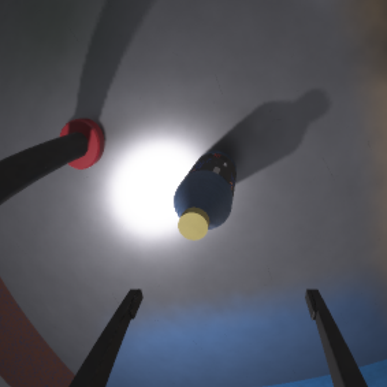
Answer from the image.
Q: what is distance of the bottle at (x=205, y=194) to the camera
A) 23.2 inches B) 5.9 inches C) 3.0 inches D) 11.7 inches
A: D
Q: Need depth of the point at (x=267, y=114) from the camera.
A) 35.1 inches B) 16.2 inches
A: B
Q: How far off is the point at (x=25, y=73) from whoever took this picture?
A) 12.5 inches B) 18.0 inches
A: B
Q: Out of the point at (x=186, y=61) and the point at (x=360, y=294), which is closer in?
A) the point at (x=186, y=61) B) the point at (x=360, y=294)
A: A
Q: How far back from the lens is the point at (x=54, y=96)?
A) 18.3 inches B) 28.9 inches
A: A
